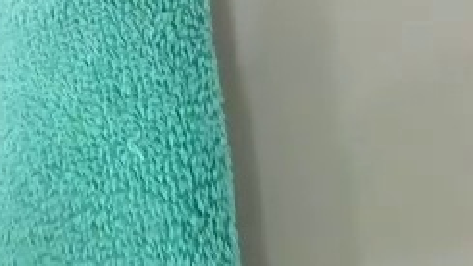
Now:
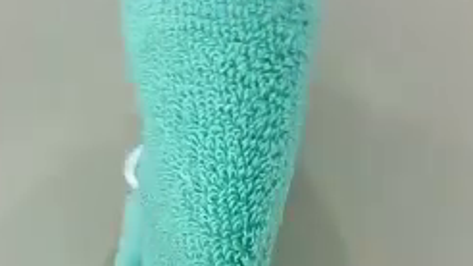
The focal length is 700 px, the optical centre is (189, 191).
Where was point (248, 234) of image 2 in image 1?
moved
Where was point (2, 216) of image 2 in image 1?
out of view
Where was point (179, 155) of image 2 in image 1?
moved
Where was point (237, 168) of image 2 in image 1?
moved
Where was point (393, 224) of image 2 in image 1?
out of view
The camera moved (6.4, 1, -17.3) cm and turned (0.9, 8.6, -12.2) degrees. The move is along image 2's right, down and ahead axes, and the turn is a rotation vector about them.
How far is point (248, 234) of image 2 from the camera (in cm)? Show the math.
In image 1: it moved, so can't triangulate
Depth ≈ 13.4 cm
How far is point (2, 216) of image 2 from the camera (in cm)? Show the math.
In image 1: out of view, so can't triangulate
Depth ≈ 34.4 cm
